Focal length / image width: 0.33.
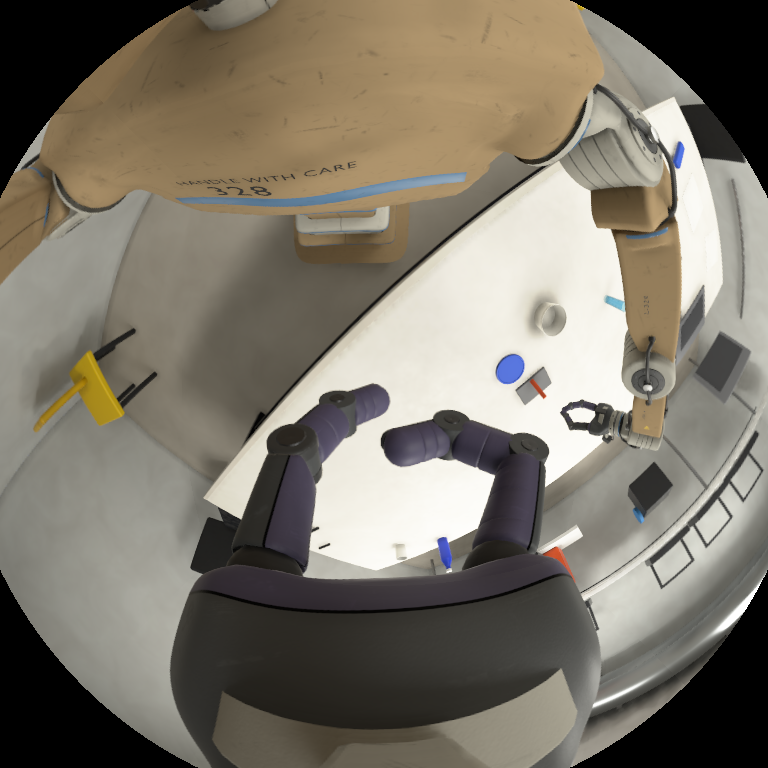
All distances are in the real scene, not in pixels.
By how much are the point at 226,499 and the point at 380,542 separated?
0.865 m

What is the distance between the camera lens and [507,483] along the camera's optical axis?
0.070 meters

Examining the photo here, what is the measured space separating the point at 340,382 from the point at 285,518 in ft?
2.224

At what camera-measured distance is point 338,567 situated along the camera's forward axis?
2.453m

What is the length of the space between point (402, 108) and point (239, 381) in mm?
1732

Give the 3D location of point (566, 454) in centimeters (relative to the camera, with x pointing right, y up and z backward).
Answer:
(89.9, -34.7, -101.3)

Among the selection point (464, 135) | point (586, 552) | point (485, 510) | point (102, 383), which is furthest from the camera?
point (586, 552)

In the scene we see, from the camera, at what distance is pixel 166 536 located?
130.5cm

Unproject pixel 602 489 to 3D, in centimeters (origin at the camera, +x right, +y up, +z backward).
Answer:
(292.9, -141.4, -235.8)

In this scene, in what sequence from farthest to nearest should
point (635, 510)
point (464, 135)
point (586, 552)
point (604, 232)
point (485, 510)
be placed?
point (586, 552) → point (635, 510) → point (604, 232) → point (464, 135) → point (485, 510)

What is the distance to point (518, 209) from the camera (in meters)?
0.496

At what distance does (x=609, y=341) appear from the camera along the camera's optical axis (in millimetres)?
708

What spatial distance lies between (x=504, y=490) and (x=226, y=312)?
1614 mm

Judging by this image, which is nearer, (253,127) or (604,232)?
(253,127)

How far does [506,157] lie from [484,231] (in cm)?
103.9

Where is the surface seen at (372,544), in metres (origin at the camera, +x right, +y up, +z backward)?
(-0.066, -0.923, -1.281)

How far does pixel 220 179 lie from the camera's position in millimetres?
144

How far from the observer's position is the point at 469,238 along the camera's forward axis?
1.776 ft

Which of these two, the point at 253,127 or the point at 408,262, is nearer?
the point at 253,127

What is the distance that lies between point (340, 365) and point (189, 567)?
2.217 m

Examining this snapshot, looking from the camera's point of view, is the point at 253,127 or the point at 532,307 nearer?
the point at 253,127

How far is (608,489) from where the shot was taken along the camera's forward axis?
2285mm

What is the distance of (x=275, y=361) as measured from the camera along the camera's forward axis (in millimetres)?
1469
